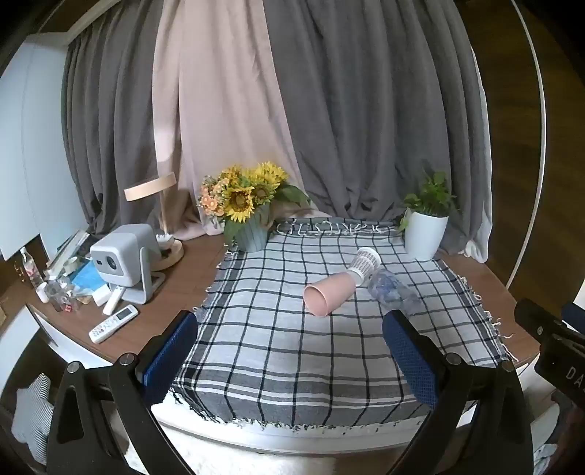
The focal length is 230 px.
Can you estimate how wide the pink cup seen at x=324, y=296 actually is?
Around 2.7 inches, I'd say.

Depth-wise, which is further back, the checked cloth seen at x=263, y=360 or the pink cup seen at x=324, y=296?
The pink cup, by depth.

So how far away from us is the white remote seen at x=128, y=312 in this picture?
Maybe 18.0 inches.

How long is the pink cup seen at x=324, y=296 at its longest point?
Probably 4.8 inches.

